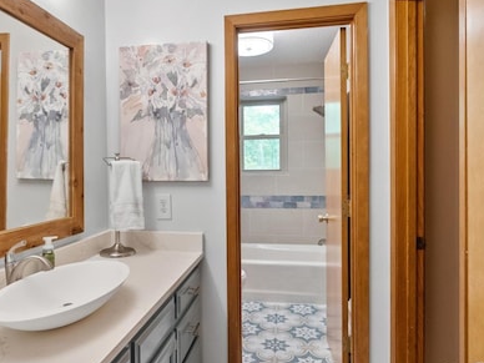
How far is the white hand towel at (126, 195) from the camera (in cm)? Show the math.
Endpoints: (124, 159), (127, 230)
Real size ≈ 36.2 cm
Size in the image = √((127 - 124)² + (230 - 159)²) = 71 px
Focal length ≈ 340 px
Depth = focal length · real size / size in the image = 340 · 36.2 / 71 = 173.4 cm
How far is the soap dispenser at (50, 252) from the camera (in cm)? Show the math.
Endpoints: (53, 236), (51, 268)
Real size ≈ 12.0 cm
Size in the image = √((53 - 51)² + (268 - 236)²) = 32 px
Depth = focal length · real size / size in the image = 340 · 12.0 / 32 = 127.5 cm
